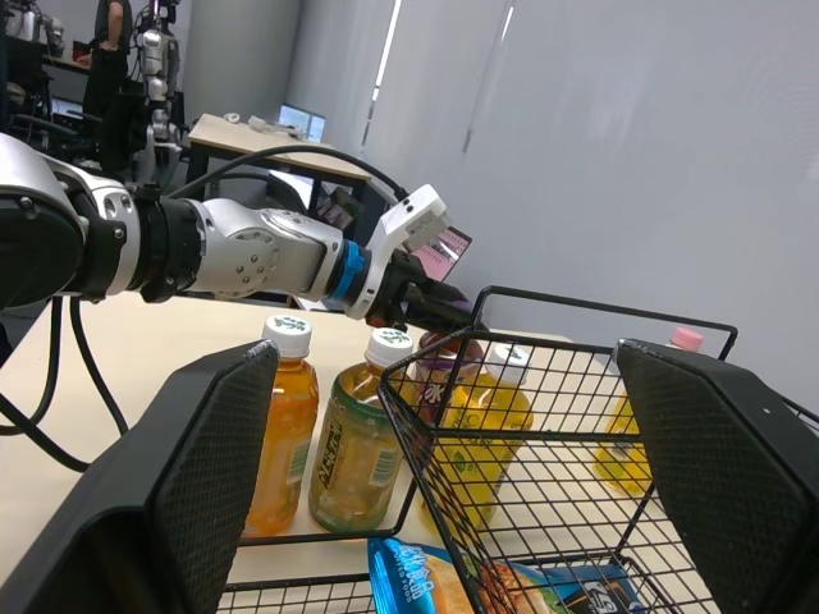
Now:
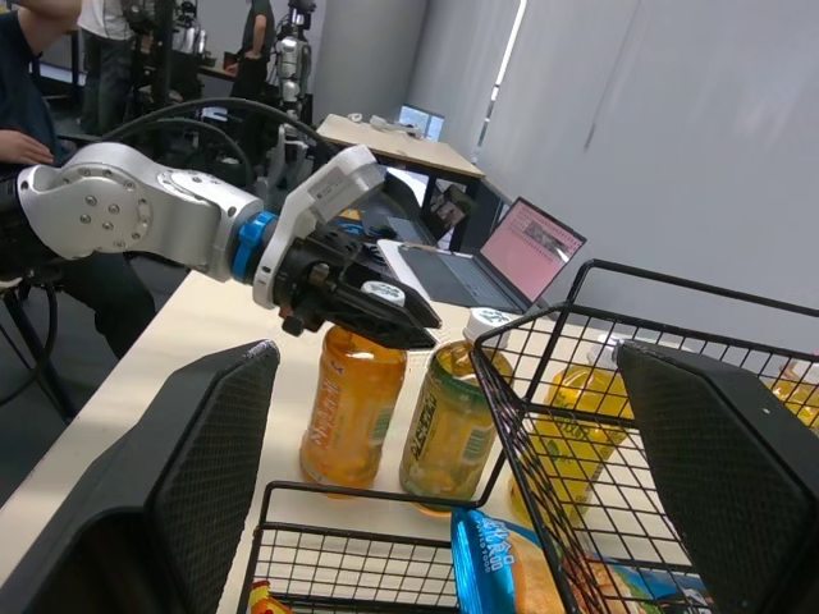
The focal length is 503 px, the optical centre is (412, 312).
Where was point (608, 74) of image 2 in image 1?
[482, 80]
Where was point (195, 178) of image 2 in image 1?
moved
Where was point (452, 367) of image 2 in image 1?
[355, 391]
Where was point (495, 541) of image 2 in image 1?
[414, 568]
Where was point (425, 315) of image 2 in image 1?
moved
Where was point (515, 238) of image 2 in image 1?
hidden
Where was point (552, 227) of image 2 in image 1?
hidden
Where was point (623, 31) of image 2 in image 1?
[494, 40]
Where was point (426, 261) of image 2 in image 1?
hidden
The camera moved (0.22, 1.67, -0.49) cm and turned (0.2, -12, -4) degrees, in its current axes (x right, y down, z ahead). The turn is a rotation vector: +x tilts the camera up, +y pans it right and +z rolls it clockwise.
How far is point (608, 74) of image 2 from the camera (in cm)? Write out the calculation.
Same point in image 1: (482, 80)
Lens distortion: small
With the camera's turn undone = (482, 80) rotated by (-0.2, 12, 4) degrees = (611, 79)
Disparity in y = 79 − 74 = 5 px, too small to triangulate
Depth by eye ≈ 128.6 cm
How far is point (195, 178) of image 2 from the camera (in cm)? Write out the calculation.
Same point in image 1: it moved, so can't triangulate
Depth by eye ≈ 31.4 cm
